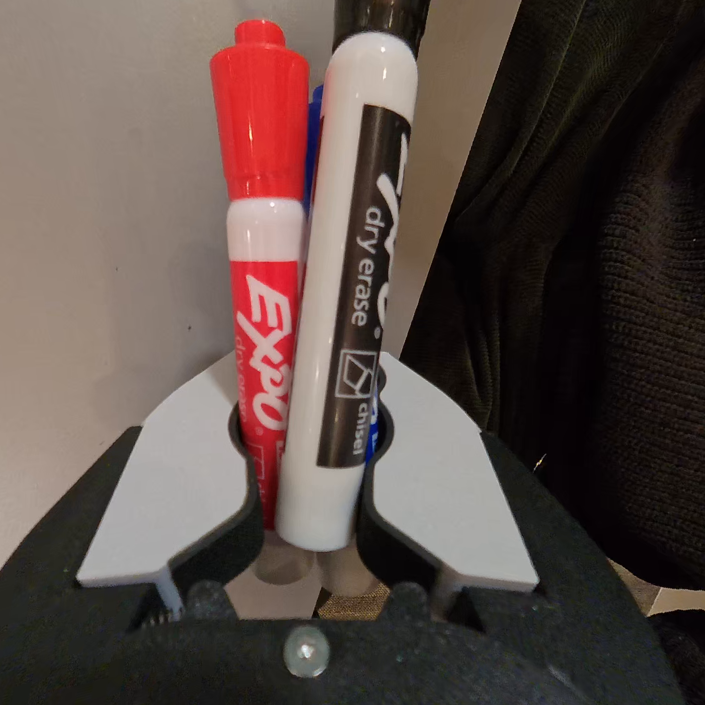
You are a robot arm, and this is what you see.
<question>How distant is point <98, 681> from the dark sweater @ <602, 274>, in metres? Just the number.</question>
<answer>0.261</answer>
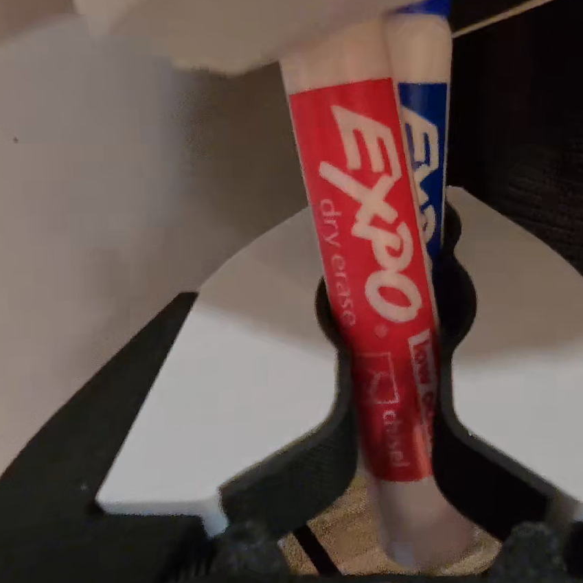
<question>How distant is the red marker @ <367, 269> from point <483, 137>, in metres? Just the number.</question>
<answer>0.200</answer>
